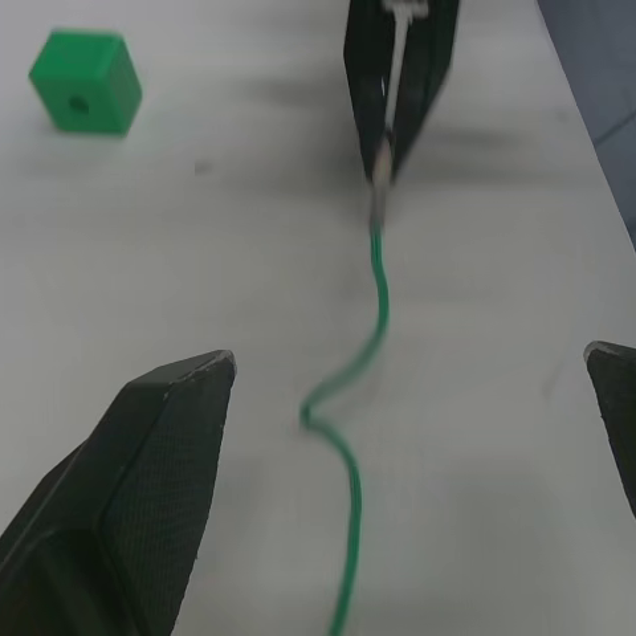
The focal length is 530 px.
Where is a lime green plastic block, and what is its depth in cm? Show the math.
Pixel: (82, 76)
Endpoints: (82, 132), (88, 33)
Size in pixels = sqrt((88 - 82)**2 + (132 - 33)**2) = 99 px
Real size ~ 3.8 cm
Distance = focal length * real size / size in pixels = 530 * 3.8 / 99 = 20.3 cm
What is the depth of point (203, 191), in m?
0.197
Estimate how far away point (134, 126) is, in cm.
21.7
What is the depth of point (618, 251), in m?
0.191
